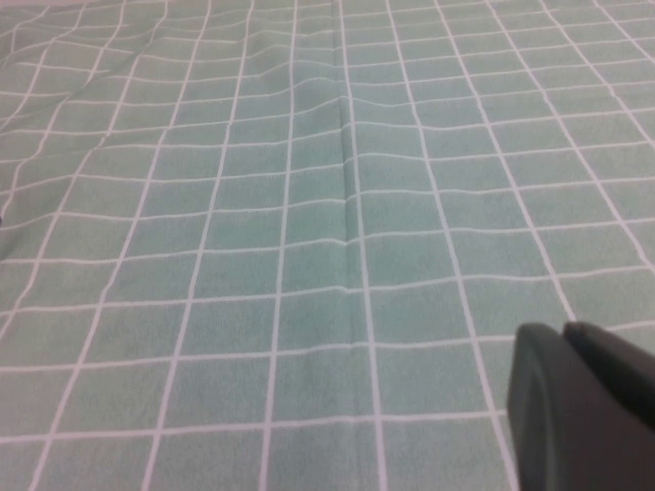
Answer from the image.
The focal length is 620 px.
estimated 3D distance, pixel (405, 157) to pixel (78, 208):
21.3 centimetres
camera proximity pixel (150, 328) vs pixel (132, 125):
pixel (150, 328)
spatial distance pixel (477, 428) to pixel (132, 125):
34.9 centimetres
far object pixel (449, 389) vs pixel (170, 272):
pixel (170, 272)
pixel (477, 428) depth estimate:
24.4 centimetres
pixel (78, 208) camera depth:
39.8 centimetres
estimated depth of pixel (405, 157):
40.1 centimetres
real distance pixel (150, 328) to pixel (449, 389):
15.2 centimetres
